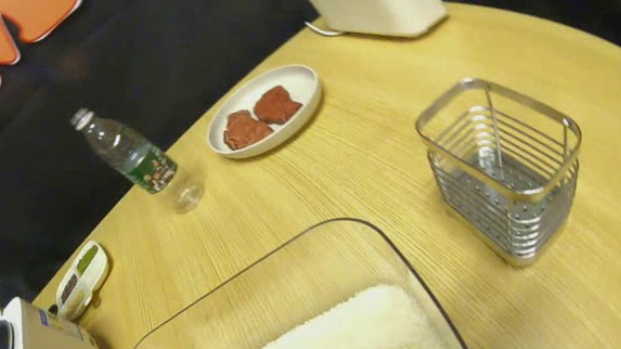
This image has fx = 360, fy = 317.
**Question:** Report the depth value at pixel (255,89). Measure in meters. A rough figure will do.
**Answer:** 0.59 m

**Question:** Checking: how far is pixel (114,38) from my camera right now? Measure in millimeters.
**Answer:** 574 mm

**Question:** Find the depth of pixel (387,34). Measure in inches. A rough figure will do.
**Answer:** 19 in

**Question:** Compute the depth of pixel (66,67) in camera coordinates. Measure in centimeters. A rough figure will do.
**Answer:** 54 cm

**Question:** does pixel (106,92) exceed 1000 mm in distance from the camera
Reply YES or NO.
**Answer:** NO

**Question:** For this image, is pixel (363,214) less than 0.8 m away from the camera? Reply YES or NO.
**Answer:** YES

